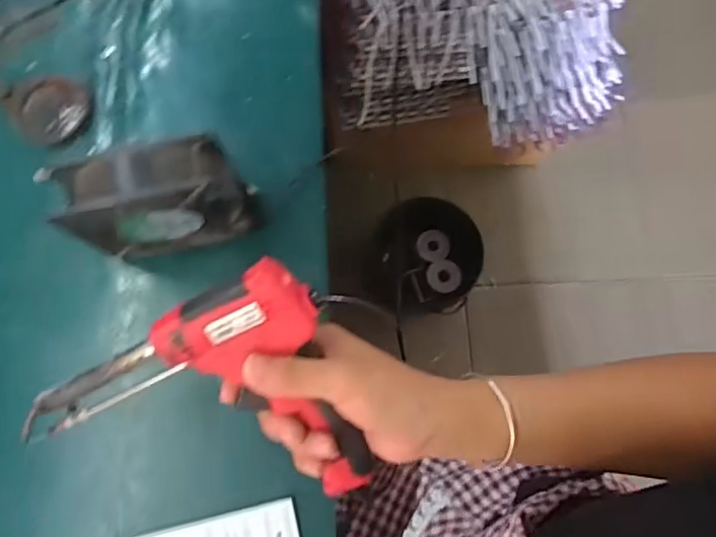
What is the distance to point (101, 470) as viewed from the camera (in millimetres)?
462

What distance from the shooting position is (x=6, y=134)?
0.505m

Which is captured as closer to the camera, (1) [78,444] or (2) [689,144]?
(1) [78,444]

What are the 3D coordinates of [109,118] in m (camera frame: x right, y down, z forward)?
(-0.229, -0.139, 0.515)

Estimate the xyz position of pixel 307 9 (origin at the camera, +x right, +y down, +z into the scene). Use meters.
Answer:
(-0.047, -0.241, 0.518)

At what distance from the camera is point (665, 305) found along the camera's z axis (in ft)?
3.833

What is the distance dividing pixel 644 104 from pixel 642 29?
21.6cm

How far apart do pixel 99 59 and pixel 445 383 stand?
42.9cm

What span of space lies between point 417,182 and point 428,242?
5.62 inches

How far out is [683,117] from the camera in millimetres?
1650

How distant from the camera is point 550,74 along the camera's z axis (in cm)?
83.6

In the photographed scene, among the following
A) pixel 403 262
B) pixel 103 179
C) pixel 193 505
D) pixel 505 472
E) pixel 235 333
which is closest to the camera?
pixel 235 333

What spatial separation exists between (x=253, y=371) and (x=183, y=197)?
143 mm

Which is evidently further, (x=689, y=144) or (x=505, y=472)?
(x=689, y=144)

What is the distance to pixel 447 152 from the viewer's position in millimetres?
1161

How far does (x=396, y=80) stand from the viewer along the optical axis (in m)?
0.849

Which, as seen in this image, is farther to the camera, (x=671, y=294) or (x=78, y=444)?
(x=671, y=294)

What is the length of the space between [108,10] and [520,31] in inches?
22.32

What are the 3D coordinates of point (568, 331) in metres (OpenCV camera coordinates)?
(0.420, 0.123, 1.185)

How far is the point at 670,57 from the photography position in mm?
1621

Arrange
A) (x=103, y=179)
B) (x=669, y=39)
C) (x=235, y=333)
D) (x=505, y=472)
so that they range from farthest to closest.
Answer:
(x=669, y=39)
(x=505, y=472)
(x=103, y=179)
(x=235, y=333)

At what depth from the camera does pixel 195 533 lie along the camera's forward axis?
43.5 centimetres

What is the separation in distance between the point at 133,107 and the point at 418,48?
0.467 m
